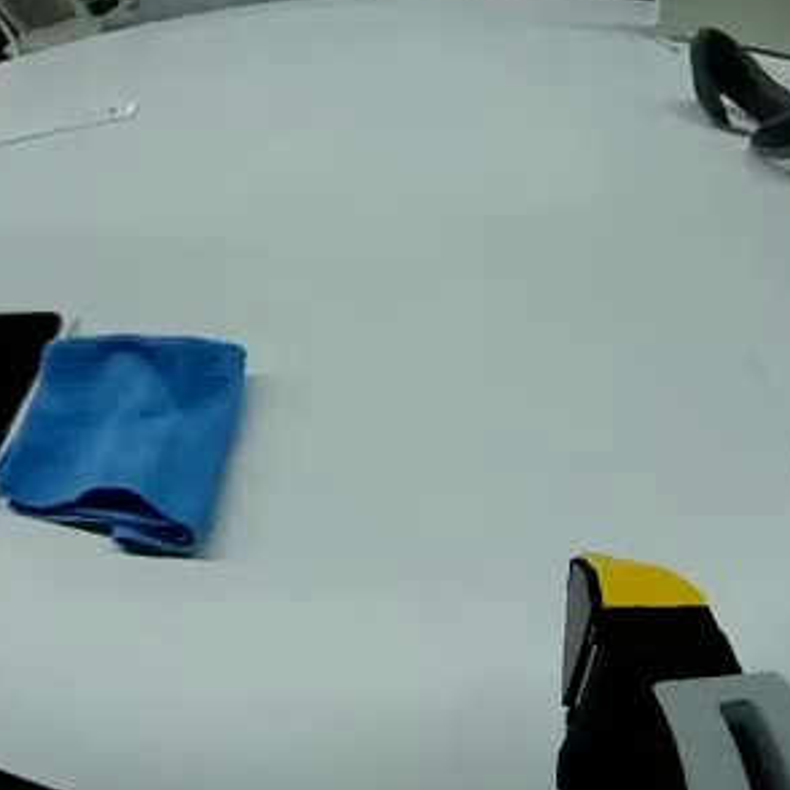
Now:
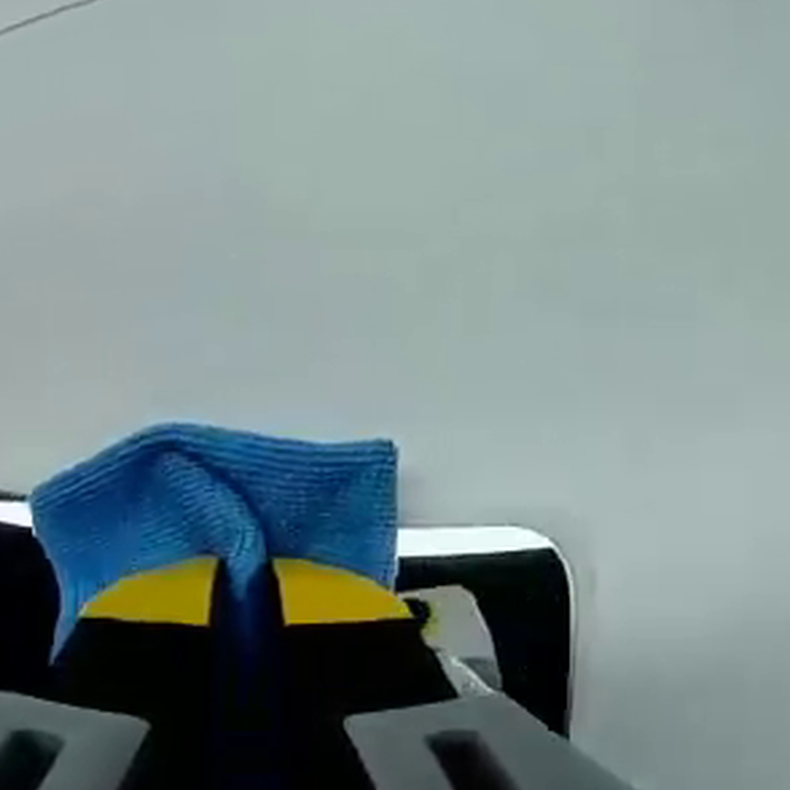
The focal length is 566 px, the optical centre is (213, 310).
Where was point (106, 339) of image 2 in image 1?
out of view
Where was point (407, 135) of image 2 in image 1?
[98, 203]
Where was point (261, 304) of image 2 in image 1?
[8, 259]
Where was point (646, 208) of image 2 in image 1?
[183, 220]
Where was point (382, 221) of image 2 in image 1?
[66, 232]
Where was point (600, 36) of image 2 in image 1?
[236, 152]
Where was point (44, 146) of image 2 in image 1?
out of view
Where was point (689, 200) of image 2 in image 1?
[212, 215]
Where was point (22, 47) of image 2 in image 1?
out of view
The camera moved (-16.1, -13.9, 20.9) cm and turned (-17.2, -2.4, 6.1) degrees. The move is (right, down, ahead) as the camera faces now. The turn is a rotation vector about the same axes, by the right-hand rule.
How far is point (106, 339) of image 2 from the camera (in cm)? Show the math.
Same point in image 1: out of view, so can't triangulate
Depth by eye ≈ 18.6 cm
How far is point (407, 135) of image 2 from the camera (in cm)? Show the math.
Same point in image 1: (98, 203)
Lens distortion: too large to triangulate
Depth by eye ≈ 19.2 cm
